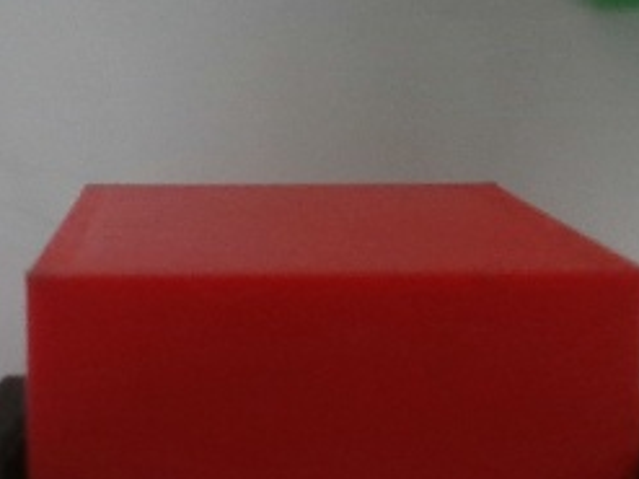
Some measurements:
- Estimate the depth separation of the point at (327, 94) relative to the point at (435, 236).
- 2.5 inches
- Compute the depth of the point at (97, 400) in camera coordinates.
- 3.8 inches
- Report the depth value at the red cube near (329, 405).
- 3.9 inches
